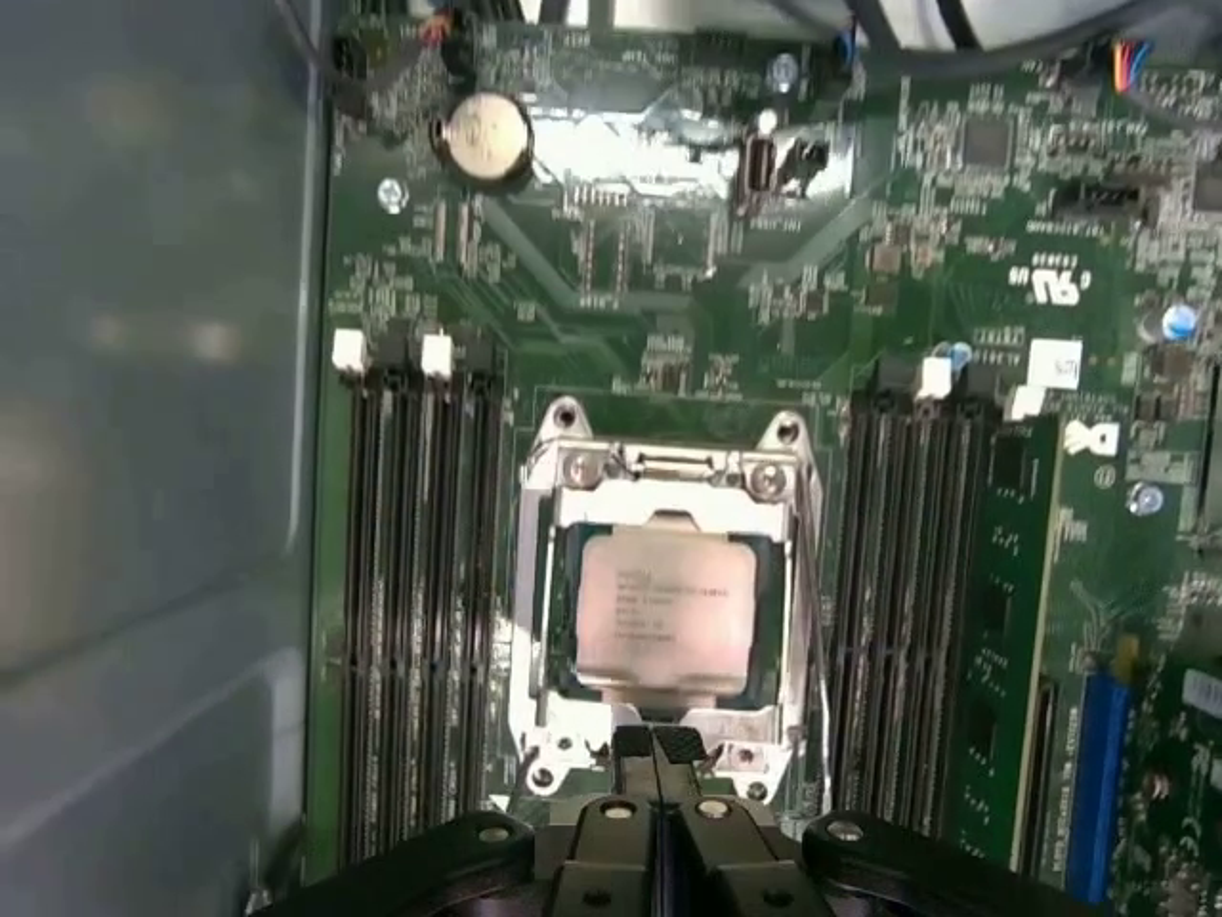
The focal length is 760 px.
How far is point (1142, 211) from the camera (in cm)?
19.0
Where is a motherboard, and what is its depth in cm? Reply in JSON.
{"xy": [770, 383], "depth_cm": 19.4}
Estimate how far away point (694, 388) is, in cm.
19.4
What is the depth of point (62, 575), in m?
0.110
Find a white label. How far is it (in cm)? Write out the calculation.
Location: (1054, 362)
Opposite edges: (1029, 362), (1079, 366)
Size in the image = √((1079 - 1029)² + (366 - 362)²) = 50 px
Real size ≈ 1.3 cm
Depth = focal length · real size / size in the image = 760 · 1.3 / 50 = 19.8 cm
